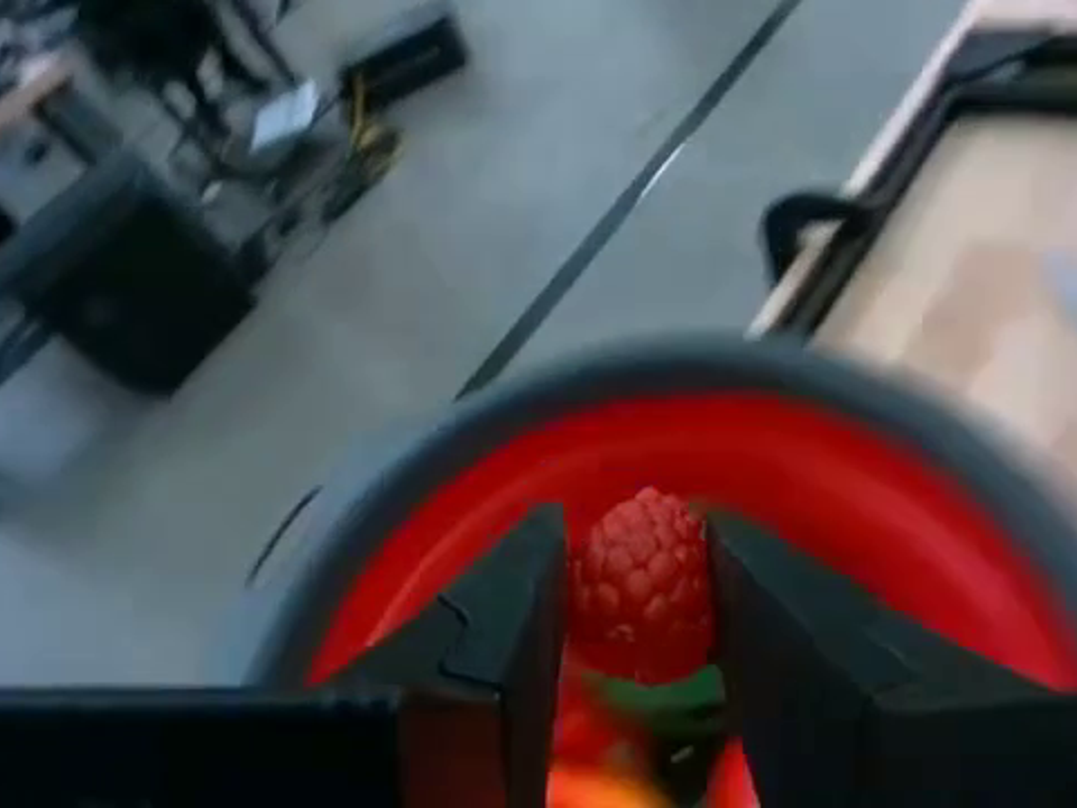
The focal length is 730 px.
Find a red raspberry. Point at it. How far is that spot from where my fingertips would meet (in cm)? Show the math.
Where the fingertips would meet: pixel (636, 538), depth ~ 11.0 cm
Red raspberry: pixel (640, 586), depth ~ 9.0 cm
Forward = object depth - fingertip depth = 9.0 - 11.0 = -2.0 cm
Right of the fingertips ~ -0.1 cm
Down from the fingertips ~ 0.3 cm
Distance = sqrt(forward**2 + right**2 + down**2) = sqrt((-2.0)**2 + (-0.1)**2 + 0.3**2) = 2.0 cm
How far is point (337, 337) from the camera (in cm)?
217.4
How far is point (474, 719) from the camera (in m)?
0.052
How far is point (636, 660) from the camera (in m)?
0.092
